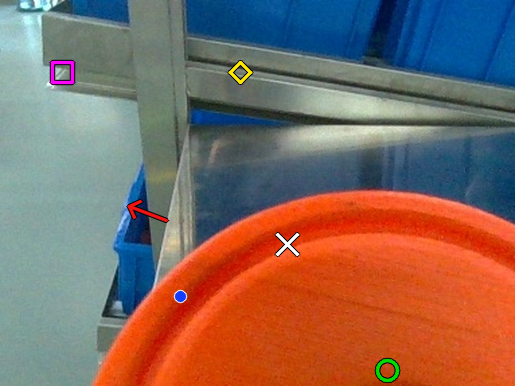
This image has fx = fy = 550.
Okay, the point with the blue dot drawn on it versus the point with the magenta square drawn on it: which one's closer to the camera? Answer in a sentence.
That would be the point with the blue dot drawn on it.
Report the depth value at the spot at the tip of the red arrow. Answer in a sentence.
The camera is 105.5 centimetres from the spot at the tip of the red arrow.
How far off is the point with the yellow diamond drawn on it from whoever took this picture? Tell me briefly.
About 72.1 centimetres.
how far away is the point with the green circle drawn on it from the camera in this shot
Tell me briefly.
Maybe 7.6 centimetres.
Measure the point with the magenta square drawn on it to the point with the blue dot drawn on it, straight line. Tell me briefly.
Approximately 75.7 centimetres.
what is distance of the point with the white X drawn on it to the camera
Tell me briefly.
8.3 centimetres from the camera.
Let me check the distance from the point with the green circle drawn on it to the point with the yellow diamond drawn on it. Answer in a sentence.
My estimate is 67.2 centimetres.
